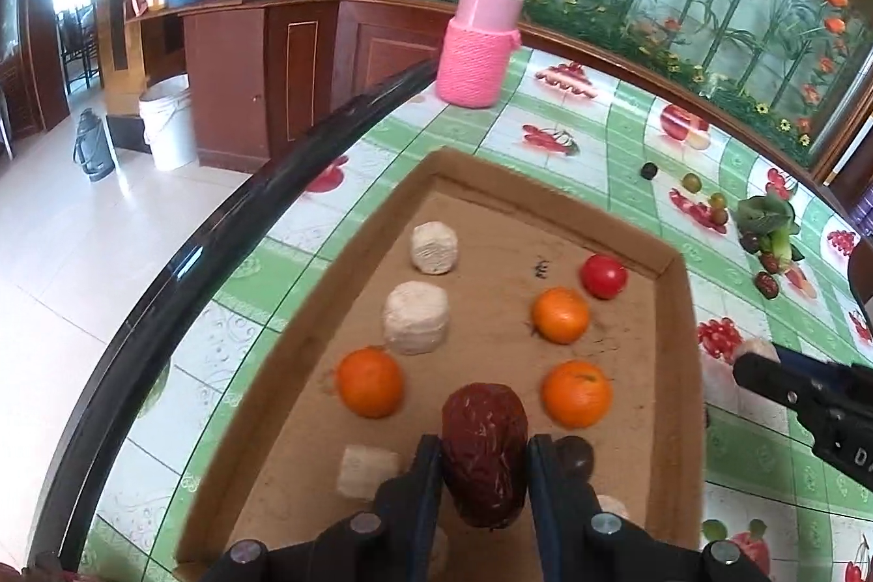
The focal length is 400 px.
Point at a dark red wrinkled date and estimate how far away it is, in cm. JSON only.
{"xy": [483, 455], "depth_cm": 10.5}
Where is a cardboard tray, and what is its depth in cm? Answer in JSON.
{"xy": [679, 350], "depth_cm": 23.4}
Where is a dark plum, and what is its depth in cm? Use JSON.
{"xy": [574, 456], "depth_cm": 17.4}
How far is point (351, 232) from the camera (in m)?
0.251
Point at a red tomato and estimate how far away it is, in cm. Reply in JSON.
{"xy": [604, 277], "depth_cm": 25.1}
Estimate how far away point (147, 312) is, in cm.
17.4
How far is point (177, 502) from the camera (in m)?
0.135
